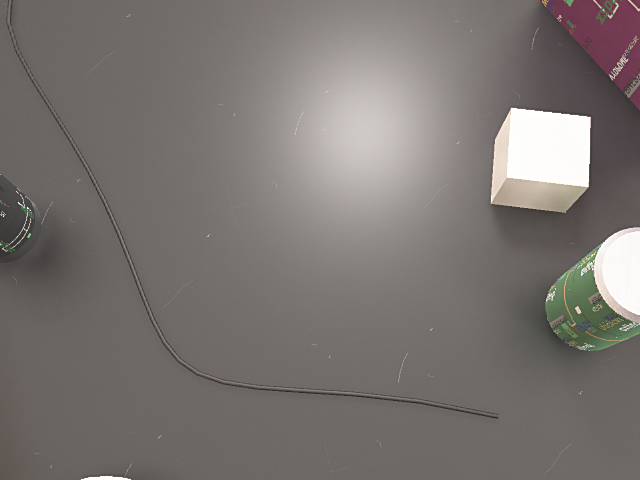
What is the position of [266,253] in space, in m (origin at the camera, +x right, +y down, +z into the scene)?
(-0.045, 0.011, 0.614)

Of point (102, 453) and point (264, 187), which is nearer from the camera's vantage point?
point (102, 453)

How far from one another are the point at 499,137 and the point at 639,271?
186 millimetres

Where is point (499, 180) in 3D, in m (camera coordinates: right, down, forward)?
(0.146, -0.048, 0.596)

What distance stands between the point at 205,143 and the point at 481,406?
321 millimetres

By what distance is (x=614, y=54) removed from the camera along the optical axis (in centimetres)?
63.5

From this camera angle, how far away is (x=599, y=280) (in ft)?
1.58

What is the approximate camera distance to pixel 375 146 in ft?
2.10

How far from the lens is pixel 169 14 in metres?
0.68

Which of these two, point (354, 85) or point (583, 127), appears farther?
point (354, 85)

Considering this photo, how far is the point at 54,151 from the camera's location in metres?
0.64

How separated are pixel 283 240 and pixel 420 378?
6.28 inches

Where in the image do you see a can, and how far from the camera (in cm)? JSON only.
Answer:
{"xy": [599, 295], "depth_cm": 48.2}

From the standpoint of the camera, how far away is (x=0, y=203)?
1.794ft

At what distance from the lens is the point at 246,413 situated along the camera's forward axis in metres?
0.58

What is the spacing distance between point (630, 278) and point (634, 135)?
21.3 cm

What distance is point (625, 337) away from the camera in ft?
1.72

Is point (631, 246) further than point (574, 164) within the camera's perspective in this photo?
No
